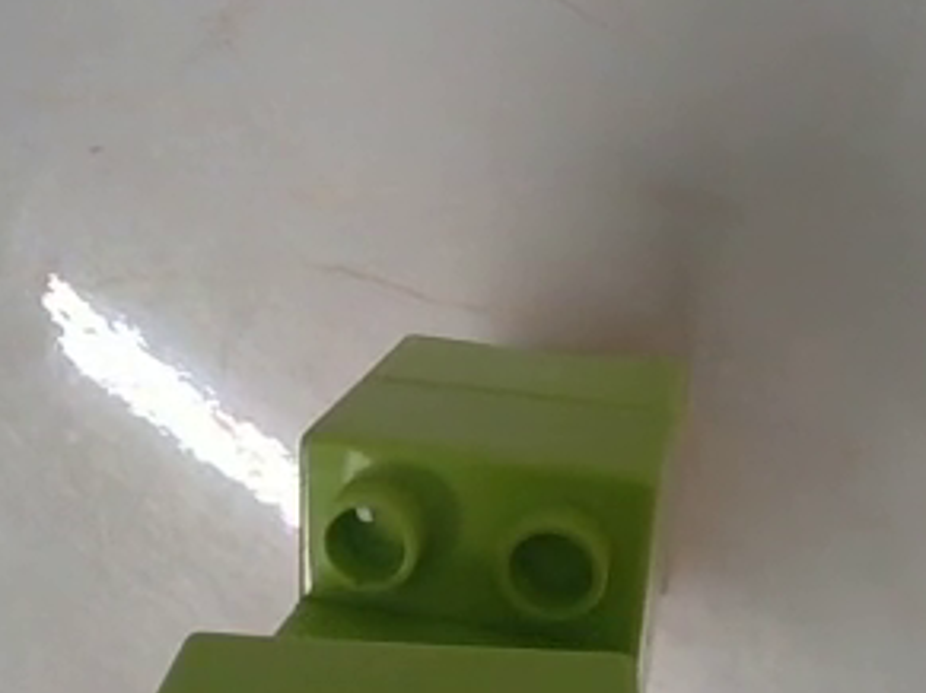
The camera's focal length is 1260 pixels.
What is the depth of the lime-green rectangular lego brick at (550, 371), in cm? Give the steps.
Actual span ≈ 3.3 cm
Endpoints: (392, 351), (679, 388)
Span in the image = √((679 − 392)² + (388 − 351)²) = 289 px
Depth = focal length × actual span ÷ span in the image = 1260 × 3.3 ÷ 289 = 14.4 cm
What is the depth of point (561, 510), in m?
0.11
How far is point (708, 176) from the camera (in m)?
0.17
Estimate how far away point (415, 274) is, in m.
0.18
